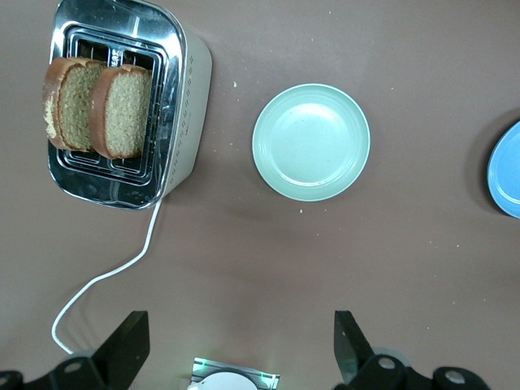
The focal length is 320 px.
Say whether the arm needs to shift left or right to align with the mint-green plate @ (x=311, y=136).
right
What would it take, sideways and vertically, for the arm to point at the bread slice @ (x=118, y=118)?
left by 5.9 in, up by 5.3 in
What planar nudge makes the fingers point straight at the toaster?
left by 5.0 in, up by 9.0 in
Still short of the mint-green plate after the jaws advance 9.8 in straight ahead?
yes
How much up-down offset separates the mint-green plate from the TCP's approach line in the tool frame?
up by 5.4 in
How much more must the gripper move forward for its fingers to be level with the bread slice @ (x=118, y=118)?
7.7 in
